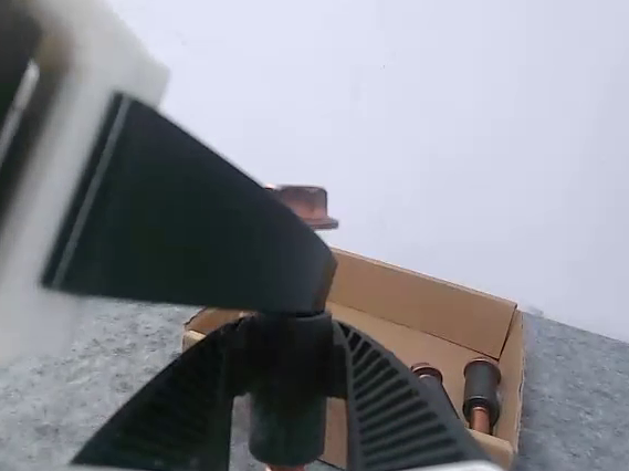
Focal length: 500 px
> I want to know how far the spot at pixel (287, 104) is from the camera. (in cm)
47 cm
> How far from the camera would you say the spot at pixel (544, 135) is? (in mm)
399 mm
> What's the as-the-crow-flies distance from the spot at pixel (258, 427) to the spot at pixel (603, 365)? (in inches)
14 in
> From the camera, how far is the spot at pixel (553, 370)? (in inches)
14 in
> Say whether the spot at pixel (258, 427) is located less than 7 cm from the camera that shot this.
no
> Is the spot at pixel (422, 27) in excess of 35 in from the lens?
no
